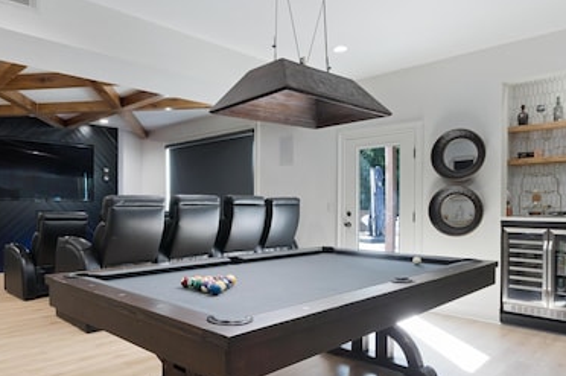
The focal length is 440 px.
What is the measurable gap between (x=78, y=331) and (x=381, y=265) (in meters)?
2.79

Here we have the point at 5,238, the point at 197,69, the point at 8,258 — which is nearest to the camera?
the point at 197,69

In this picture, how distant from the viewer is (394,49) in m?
4.89

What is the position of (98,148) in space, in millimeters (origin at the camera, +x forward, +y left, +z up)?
(8719, 3842, 805)

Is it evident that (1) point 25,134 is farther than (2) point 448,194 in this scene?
Yes

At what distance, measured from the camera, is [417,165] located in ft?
17.5

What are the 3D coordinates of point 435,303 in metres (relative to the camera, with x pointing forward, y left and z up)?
(2.38, -0.79, -0.62)

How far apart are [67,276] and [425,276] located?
1900mm

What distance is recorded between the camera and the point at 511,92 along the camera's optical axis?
16.8ft

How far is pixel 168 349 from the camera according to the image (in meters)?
1.43

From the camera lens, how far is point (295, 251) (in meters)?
3.68

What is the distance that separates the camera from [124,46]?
3.81m

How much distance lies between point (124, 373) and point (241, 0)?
302cm

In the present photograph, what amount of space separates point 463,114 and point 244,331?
4399 millimetres

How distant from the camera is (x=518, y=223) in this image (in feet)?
15.0

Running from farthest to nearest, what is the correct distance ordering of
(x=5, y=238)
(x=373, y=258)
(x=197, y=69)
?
(x=5, y=238), (x=197, y=69), (x=373, y=258)

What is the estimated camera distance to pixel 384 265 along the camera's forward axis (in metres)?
3.14

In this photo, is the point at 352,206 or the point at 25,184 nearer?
the point at 352,206

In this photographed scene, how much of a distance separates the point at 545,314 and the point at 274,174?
3924mm

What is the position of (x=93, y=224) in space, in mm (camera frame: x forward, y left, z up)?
(8662, 3965, -769)

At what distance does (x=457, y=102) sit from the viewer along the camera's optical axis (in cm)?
509

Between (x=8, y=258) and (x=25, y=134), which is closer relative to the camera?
(x=8, y=258)

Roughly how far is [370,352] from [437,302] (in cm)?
127
